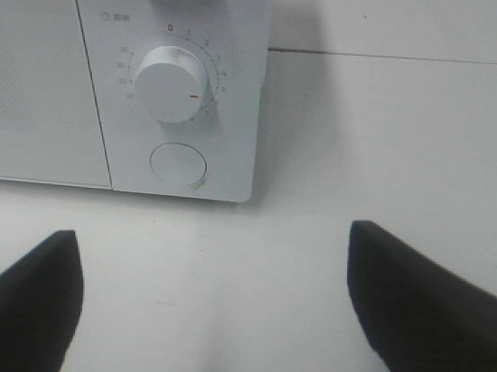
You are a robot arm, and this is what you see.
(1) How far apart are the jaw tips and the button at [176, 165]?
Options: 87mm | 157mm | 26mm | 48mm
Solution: 157mm
